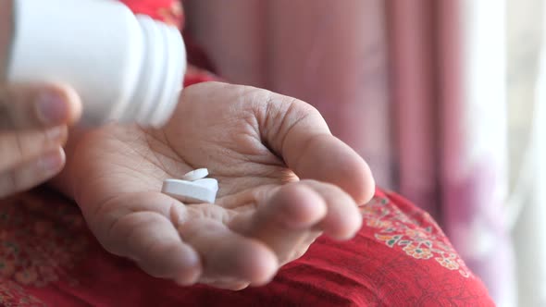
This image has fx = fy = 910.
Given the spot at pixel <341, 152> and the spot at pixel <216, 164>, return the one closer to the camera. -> the spot at pixel <341, 152>
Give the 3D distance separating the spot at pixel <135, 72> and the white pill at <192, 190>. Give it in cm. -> Somewhere around 5.0cm.
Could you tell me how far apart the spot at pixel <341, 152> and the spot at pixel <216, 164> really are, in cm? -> Around 6.2cm, point to point.
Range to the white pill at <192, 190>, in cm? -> Roughly 29.1cm from the viewpoint.
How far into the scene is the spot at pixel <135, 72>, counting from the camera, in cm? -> About 25.9cm.
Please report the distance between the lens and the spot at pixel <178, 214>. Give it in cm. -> I'd estimate 27.6cm.
